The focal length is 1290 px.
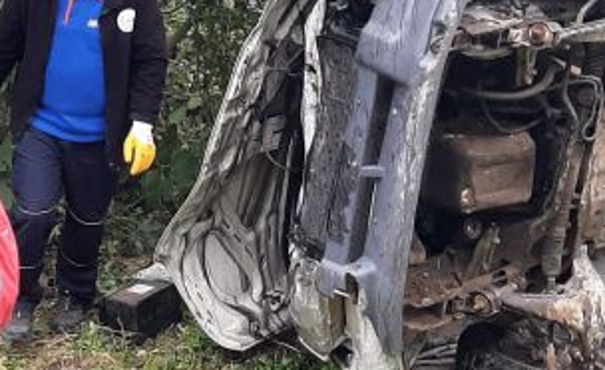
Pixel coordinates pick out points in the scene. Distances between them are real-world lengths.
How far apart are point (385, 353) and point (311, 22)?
1149 mm

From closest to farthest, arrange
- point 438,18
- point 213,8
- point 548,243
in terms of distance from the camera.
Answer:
point 438,18 → point 548,243 → point 213,8

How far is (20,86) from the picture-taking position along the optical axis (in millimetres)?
5087

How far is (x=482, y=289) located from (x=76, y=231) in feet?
5.72

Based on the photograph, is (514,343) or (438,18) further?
(514,343)

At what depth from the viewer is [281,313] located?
15.7 ft

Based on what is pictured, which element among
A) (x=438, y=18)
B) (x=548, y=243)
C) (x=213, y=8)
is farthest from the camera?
(x=213, y=8)

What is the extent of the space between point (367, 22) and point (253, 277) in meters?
1.23

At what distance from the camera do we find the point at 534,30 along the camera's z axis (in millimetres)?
4136

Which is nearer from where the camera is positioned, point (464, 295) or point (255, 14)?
point (464, 295)

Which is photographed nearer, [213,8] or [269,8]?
[269,8]

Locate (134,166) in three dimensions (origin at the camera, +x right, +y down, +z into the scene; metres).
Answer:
(-0.66, -0.07, 5.02)

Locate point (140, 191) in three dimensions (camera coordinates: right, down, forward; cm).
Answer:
(-82, 4, 644)

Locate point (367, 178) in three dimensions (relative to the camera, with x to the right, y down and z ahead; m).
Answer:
(0.20, -0.02, 4.09)

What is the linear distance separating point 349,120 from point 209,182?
0.80 meters

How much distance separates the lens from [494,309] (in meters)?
4.49

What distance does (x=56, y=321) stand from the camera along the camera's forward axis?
5.32 m

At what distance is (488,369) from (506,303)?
29 cm

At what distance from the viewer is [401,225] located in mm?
4028

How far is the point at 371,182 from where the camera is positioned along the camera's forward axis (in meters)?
4.13

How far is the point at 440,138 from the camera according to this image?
444 cm

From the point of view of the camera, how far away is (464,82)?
4.57 metres

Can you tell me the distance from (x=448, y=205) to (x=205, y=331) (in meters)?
1.07
